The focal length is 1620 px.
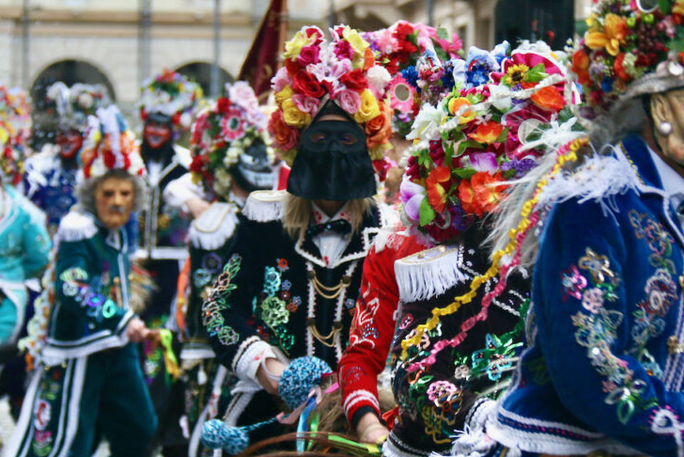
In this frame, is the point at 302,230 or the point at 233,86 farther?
the point at 233,86

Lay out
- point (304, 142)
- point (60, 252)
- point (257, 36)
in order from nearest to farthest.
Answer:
point (304, 142)
point (60, 252)
point (257, 36)

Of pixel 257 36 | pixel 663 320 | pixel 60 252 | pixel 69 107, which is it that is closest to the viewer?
pixel 663 320

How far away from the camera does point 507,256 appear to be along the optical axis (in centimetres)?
354

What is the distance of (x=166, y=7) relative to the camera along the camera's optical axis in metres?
53.1

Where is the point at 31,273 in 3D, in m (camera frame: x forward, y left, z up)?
(10.66, 2.03, -0.29)

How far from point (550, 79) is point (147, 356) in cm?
625

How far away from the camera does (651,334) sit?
3.21 meters

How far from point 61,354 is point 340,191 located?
309 cm

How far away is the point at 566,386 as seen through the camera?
3126 millimetres

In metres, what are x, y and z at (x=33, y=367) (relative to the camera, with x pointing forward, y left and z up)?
(8.99, 1.70, -0.76)

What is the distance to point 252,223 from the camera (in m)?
5.73

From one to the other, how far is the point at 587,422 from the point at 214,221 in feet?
18.9

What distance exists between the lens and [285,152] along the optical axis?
5.84 m

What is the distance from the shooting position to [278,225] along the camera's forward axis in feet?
18.7

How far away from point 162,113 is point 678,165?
31.2ft

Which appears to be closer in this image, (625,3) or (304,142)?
(625,3)

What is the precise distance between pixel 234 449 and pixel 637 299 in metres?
2.53

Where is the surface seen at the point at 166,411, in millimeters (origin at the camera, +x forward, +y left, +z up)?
(8904, 959, -1001)

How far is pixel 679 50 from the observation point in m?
3.21

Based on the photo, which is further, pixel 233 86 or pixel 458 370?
pixel 233 86

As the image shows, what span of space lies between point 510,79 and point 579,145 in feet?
3.40

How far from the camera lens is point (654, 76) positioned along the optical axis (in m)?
3.25
